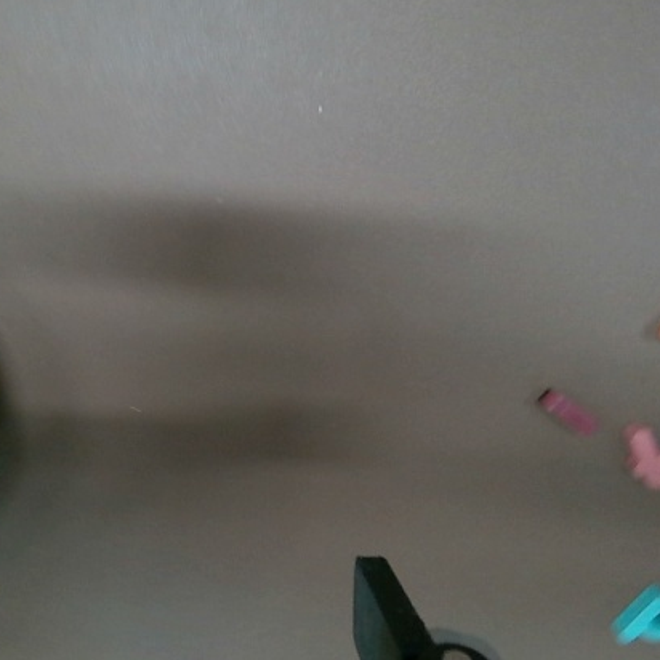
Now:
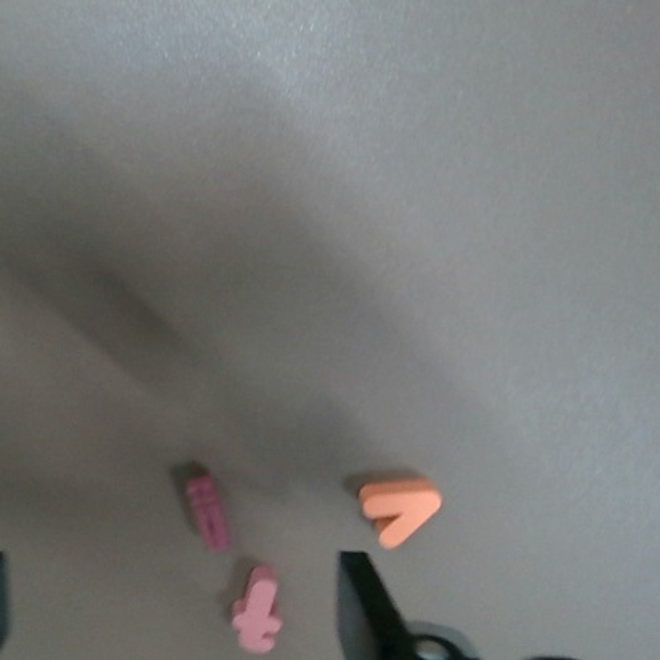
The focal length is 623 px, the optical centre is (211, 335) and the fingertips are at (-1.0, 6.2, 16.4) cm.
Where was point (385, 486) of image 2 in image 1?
out of view
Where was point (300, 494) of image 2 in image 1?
[620, 363]
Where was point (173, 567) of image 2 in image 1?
[569, 464]
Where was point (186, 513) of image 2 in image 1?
[558, 423]
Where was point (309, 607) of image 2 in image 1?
out of view
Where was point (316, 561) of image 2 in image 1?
out of view
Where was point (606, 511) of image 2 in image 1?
out of view
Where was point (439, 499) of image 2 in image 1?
out of view
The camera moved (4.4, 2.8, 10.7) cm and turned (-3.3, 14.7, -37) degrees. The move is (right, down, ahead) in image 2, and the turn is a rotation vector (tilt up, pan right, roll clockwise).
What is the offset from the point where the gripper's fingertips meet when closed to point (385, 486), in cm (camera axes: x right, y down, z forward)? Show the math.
Same point in image 1: out of view, so can't triangulate
Depth by eye ≈ 20.6 cm
Right of the camera = (x - centre x) × depth / focal length = (385 - 211) × 20.6 / 623 = 5.8 cm
Down from the camera = (y - centre y) × depth / focal length = (486 - 335) × 20.6 / 623 = 5.0 cm
Offset = (right, down, depth) - fingertips = (5.8, 5.0, 20.6) - (-1.0, 6.2, 16.4) = (6.8, -1.2, 4.2) cm
Between the fingers? no
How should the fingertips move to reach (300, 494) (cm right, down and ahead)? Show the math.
Same point in image 1: (620, 363)
Lens distortion: too large to triangulate
Depth by eye ≈ 20.8 cm
Right of the camera = (x - centre x) × depth / focal length = (300 - 211) × 20.8 / 623 = 3.0 cm
Down from the camera = (y - centre y) × depth / focal length = (494 - 335) × 20.8 / 623 = 5.3 cm
Offset = (right, down, depth) - fingertips = (3.0, 5.3, 20.8) - (-1.0, 6.2, 16.4) = (4.0, -0.9, 4.4) cm
Between the fingers? no
